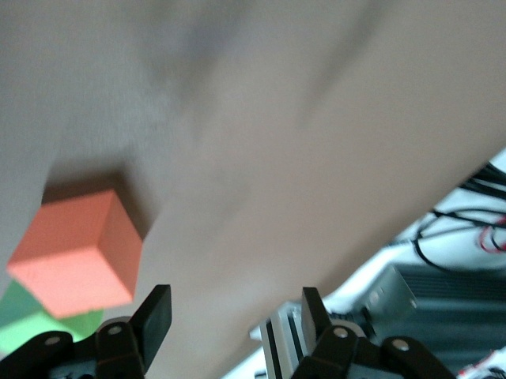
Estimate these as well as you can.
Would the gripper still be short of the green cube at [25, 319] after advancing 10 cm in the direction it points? no
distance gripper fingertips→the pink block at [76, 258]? About 10.8 cm straight-line.
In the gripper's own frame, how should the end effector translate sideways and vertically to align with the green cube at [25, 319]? Shift 16.2 cm to the left and 3.8 cm down.
